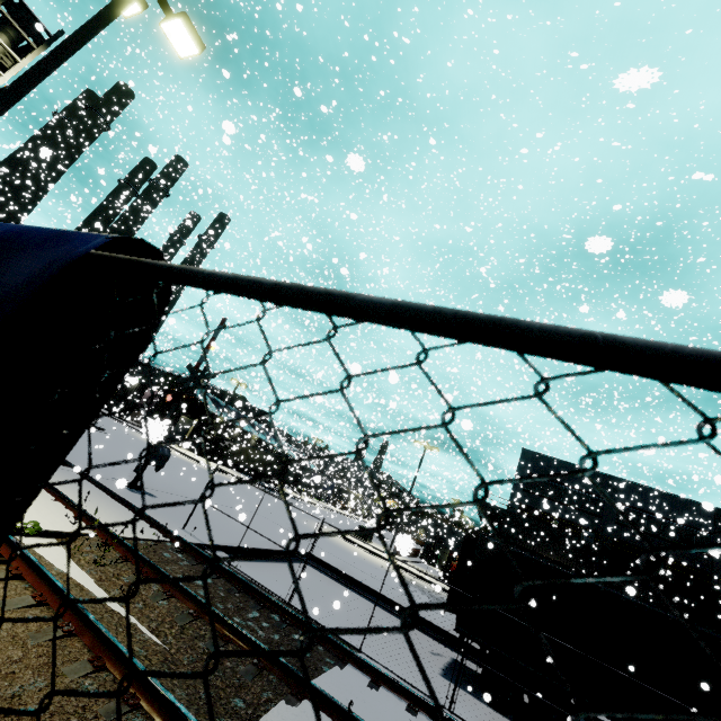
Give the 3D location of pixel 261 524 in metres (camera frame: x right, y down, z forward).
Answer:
(-4.87, 8.11, 17.83)

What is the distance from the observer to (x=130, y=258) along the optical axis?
2.52ft

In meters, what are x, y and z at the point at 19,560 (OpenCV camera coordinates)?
(-5.03, 2.95, 5.32)

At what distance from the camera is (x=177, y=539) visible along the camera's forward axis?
941 centimetres

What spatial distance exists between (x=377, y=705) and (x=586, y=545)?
36.2 metres

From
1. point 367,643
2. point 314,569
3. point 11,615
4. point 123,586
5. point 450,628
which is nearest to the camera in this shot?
point 11,615

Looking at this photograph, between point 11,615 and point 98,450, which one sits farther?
point 98,450

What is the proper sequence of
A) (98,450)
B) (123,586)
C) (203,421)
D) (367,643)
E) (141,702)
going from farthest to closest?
(203,421), (98,450), (367,643), (123,586), (141,702)

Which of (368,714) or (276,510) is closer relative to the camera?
(368,714)

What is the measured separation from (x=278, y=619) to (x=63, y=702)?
4.81 m

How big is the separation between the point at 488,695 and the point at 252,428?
5315 centimetres

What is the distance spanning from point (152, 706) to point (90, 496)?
8.18m

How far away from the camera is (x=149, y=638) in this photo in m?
5.25

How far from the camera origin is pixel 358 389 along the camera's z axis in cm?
1062

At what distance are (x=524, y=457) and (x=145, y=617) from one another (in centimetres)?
3949

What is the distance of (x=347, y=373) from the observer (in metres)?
0.51

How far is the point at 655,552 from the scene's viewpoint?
32cm

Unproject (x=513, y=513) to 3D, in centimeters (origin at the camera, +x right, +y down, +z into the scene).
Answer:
(1434, 1434, 3388)

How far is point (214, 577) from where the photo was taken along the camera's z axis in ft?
27.2

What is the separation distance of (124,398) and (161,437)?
2282 inches

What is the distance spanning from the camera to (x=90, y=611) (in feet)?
16.8

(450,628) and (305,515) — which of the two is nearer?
(450,628)

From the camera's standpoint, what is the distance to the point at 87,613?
4.59 meters
